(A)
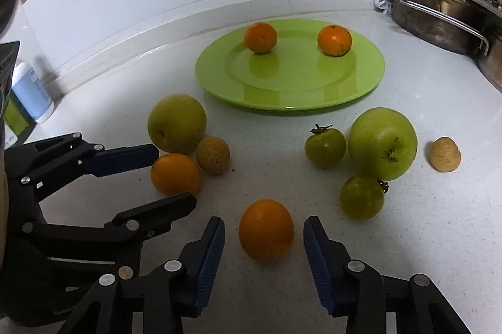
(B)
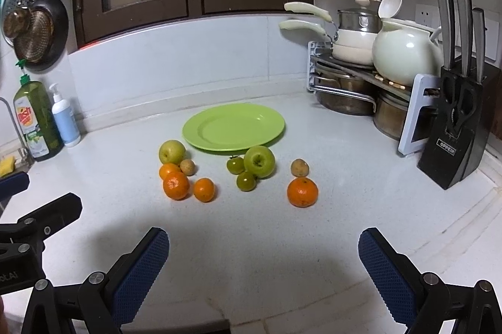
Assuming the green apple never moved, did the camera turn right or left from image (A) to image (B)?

Right

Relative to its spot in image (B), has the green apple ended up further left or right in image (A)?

Right

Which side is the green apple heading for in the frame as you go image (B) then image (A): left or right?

Right

